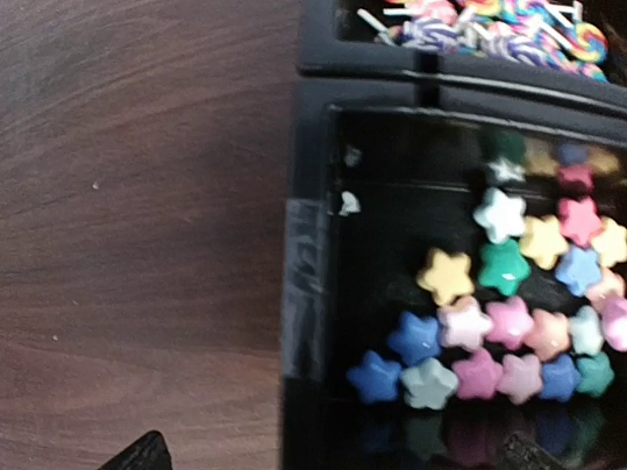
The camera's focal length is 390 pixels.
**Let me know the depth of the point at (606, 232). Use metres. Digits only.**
0.146

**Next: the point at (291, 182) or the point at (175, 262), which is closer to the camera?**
point at (291, 182)

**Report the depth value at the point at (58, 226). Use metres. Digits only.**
0.186

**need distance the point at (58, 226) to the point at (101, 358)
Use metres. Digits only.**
0.076

